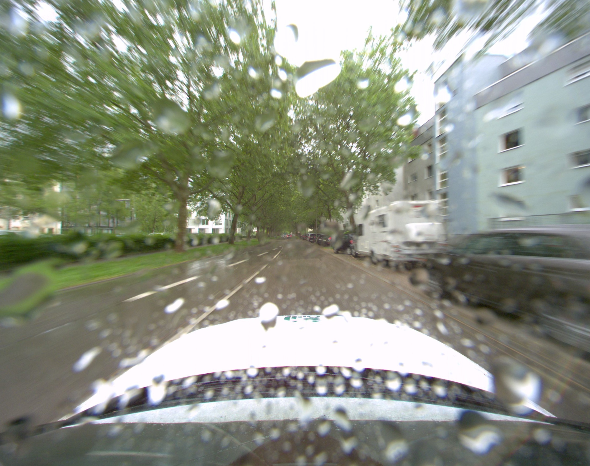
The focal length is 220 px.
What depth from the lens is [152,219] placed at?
4503 cm

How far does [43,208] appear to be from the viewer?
2554 centimetres

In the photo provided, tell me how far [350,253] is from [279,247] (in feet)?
46.1

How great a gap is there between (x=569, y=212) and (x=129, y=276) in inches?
1010

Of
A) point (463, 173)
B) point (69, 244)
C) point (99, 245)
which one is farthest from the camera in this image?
point (463, 173)

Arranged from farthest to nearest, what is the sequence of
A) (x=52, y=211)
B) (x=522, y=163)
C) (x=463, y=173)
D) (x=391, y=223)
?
(x=52, y=211), (x=463, y=173), (x=522, y=163), (x=391, y=223)

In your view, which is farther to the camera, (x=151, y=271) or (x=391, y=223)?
(x=151, y=271)

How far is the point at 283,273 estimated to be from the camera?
28.9 feet

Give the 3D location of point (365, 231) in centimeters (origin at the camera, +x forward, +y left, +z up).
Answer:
(1156, -349, 0)

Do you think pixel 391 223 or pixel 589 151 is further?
pixel 589 151

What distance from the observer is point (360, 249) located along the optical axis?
12.5 m

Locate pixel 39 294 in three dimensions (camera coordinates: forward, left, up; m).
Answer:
(6.36, 7.46, -1.80)

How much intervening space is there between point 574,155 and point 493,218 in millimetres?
6188

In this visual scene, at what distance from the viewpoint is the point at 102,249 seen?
1560 cm

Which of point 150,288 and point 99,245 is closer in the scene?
point 150,288

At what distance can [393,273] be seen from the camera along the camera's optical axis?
8.29m

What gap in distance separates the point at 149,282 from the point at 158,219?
4888cm

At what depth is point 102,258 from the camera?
15.3 metres

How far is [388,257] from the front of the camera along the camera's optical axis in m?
8.75

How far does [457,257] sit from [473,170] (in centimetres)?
2023

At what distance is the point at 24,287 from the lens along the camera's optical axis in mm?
6735

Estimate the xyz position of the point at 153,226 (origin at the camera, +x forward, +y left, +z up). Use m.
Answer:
(48.61, 32.15, 1.15)

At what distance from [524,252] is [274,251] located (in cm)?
1857
